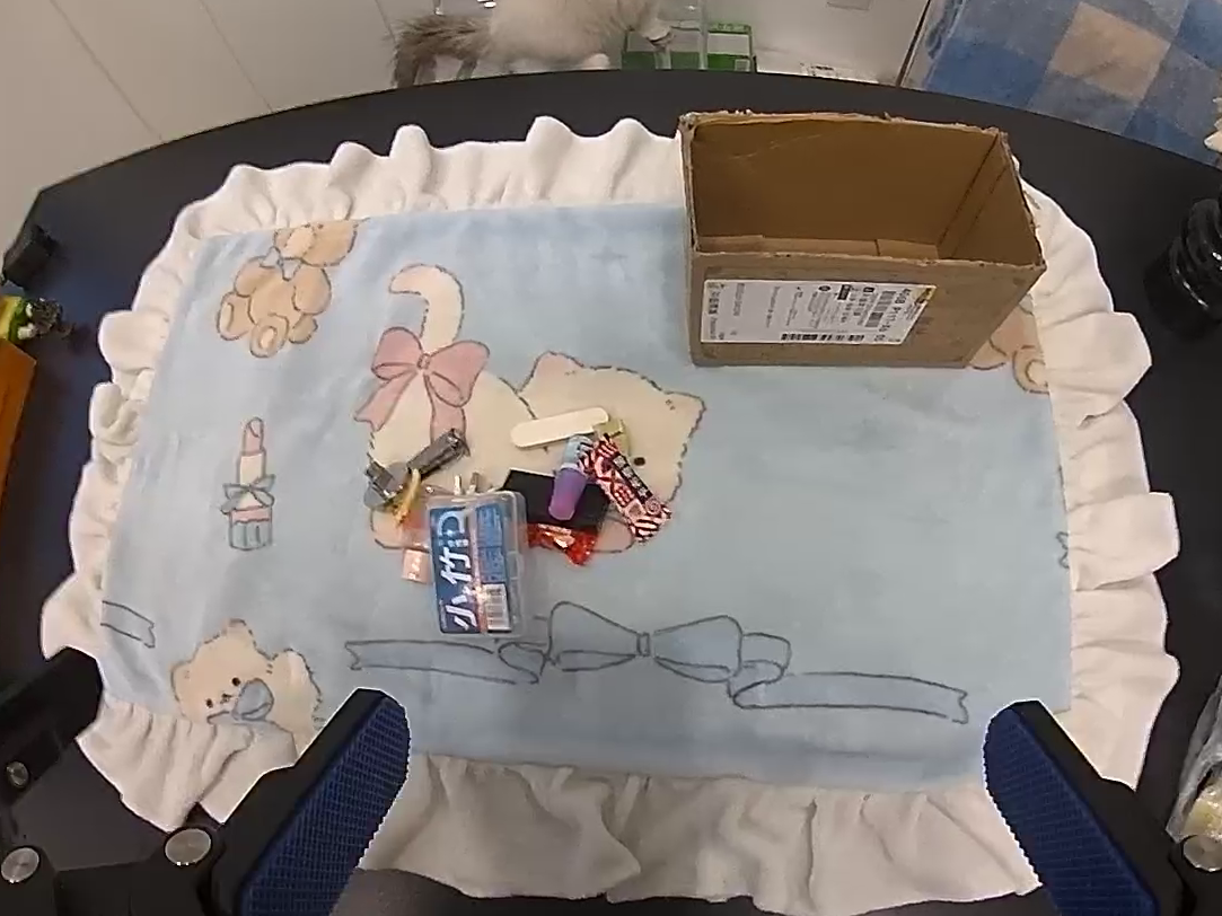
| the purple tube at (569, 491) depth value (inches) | 16.0 |
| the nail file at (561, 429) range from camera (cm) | 43.8 |
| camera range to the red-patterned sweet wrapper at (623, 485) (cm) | 41.6 |
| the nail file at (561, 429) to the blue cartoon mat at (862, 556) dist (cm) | 20.7 |
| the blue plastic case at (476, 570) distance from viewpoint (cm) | 38.3 |
